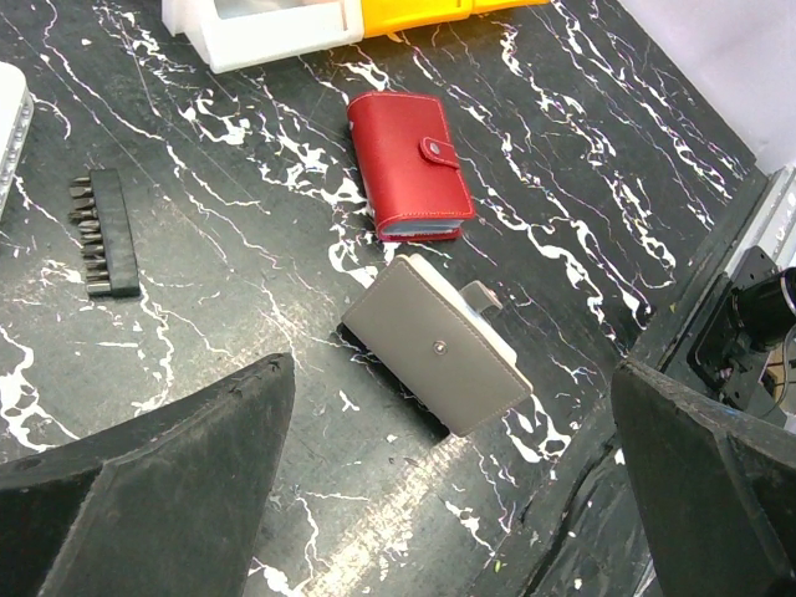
- Which way, and how far, should the hand shift sideways to be centered on the red wallet? Roughly is fine.
- 25 mm to the left
- How big is the sideways gap from the hand to the grey-taupe card holder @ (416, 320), and which way? Roughly is fine.
- 22 mm to the left
- Question for the scene: gripper goes 420 mm ahead in its facing direction — is the red wallet still beyond it?
- no
- If the end effector travels 250 mm straight along where it's pointed, does it stop short of the grey-taupe card holder?
- no
